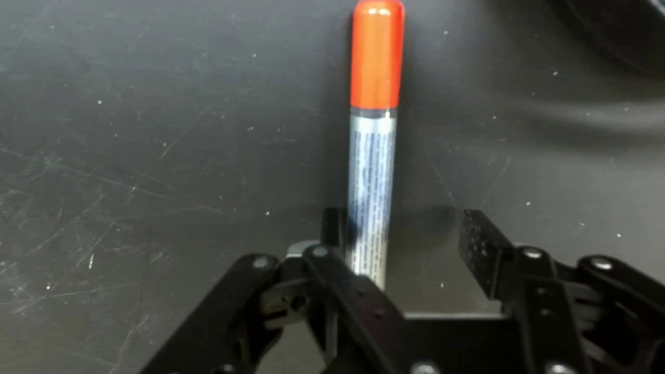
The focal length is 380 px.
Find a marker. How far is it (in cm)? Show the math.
Location: (363, 199)
Edge pixels: (350, 141), (394, 144)
Apparent span = sqrt((394 - 350)^2 + (144 - 141)^2) = 44 px
True span: about 1.7 cm
Distance from the camera = focal length * true span / apparent span = 380 * 1.7 / 44 = 14.7 cm
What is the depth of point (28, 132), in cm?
15.9
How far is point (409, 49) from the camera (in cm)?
14.7
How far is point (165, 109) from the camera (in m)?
0.155
